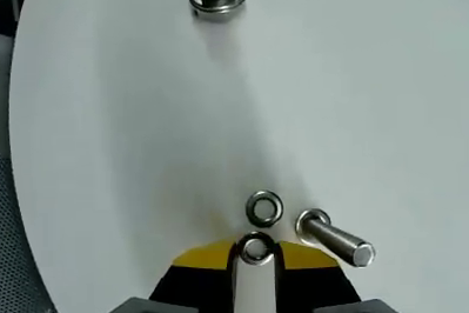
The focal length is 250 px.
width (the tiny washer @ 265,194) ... 2 cm
